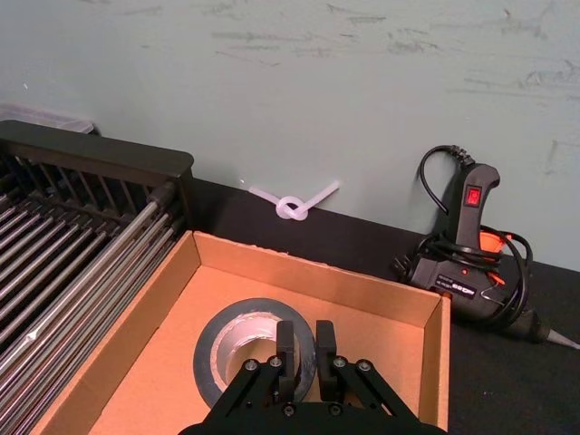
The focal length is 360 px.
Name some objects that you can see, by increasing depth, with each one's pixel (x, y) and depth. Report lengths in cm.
- metal rod: [43, 329], 18.5 cm
- metal rod: [109, 308], 23.1 cm
- cardboard box: [140, 379], 24.1 cm
- metal rod: [45, 254], 30.9 cm
- metal rod: [25, 256], 31.0 cm
- metal rod: [31, 236], 32.8 cm
- clear plastic container: [14, 111], 44.6 cm

